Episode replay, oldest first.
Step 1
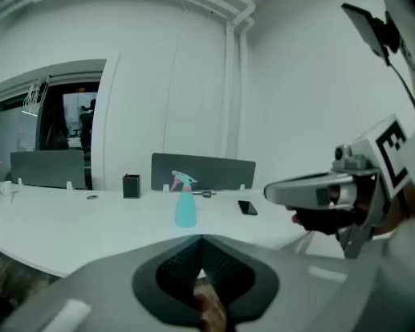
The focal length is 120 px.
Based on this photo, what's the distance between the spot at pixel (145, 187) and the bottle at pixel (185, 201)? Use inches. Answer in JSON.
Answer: {"value_in": 25.3}
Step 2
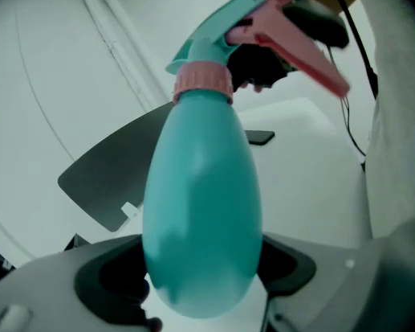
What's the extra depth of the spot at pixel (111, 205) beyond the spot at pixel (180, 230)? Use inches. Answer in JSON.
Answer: {"value_in": 9.1}
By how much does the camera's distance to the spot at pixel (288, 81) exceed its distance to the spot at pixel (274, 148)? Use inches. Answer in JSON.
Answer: {"value_in": 9.2}
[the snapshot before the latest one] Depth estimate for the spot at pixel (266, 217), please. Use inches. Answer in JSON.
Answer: {"value_in": 20.9}
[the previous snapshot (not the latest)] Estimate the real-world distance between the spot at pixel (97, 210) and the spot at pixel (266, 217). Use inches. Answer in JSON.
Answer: {"value_in": 30.2}
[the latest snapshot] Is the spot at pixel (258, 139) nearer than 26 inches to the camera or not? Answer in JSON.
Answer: {"value": true}
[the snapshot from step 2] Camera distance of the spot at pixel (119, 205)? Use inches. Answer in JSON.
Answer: {"value_in": 12.0}
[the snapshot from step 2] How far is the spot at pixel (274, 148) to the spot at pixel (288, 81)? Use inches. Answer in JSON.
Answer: {"value_in": 22.3}
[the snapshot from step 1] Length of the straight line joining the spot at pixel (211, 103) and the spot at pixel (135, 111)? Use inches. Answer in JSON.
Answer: {"value_in": 25.4}
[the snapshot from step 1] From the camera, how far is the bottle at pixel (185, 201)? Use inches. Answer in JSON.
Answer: {"value_in": 15.6}
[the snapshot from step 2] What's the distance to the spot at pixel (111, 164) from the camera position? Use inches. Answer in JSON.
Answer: {"value_in": 11.8}
